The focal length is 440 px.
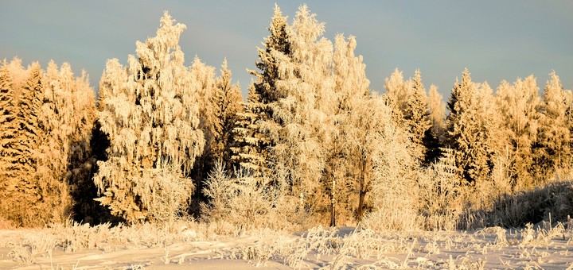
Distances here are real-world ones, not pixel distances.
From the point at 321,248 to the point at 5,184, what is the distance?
34.9m

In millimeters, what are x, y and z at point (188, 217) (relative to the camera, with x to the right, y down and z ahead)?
(-5623, 4712, 25094)

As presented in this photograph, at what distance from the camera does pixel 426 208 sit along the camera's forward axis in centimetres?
1717

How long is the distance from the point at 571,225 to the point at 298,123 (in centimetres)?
1867

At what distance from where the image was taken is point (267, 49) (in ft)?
93.5

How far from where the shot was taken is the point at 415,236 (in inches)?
334

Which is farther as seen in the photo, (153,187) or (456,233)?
(153,187)

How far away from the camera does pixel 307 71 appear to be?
26.7 meters

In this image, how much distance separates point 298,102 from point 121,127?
34.4ft

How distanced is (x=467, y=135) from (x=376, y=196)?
16034mm

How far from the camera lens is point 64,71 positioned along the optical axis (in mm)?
35594

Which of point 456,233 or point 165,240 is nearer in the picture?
point 165,240

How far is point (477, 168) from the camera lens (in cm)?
3812

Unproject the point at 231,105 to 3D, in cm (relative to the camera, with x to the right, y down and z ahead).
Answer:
(-462, -253, 3716)

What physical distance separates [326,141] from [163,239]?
19.6 metres

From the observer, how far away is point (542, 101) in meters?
48.2

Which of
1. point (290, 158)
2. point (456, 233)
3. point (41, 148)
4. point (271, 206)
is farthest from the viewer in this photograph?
point (41, 148)

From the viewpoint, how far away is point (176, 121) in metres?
26.3

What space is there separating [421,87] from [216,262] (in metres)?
40.2

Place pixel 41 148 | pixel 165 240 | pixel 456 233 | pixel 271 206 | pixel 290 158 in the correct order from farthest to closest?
pixel 41 148 > pixel 290 158 > pixel 271 206 > pixel 456 233 > pixel 165 240

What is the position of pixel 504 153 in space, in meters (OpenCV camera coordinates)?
(20.92, 1.80, 42.16)

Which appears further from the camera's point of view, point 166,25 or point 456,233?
point 166,25

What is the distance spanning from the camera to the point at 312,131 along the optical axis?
89.2 ft
